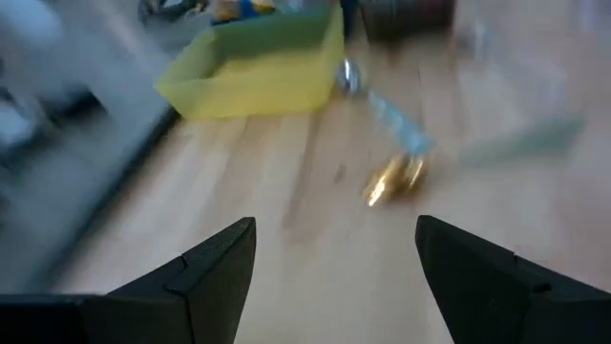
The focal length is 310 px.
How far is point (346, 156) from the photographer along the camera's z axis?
33.4 cm

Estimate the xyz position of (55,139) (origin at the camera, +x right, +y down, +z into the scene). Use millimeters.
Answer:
(-2149, -306, 2604)

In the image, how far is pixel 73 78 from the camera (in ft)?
11.576

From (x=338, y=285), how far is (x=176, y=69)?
407mm

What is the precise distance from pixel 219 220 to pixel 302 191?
9.2 cm

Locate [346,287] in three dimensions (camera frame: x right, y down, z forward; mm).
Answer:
(29, 87, 239)

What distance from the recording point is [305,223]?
29.0 centimetres

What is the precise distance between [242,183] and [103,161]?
227.1 cm

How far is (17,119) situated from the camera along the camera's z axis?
258.7 cm

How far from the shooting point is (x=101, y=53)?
384.4cm

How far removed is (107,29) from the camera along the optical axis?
431.3 cm

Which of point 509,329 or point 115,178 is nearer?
point 509,329

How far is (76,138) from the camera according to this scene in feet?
8.263

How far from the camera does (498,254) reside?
75mm

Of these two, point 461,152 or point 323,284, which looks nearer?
point 323,284

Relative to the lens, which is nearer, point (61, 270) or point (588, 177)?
point (588, 177)

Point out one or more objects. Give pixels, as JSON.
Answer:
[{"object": "yellow tray", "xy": [258, 66]}]

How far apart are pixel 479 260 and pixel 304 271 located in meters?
0.199
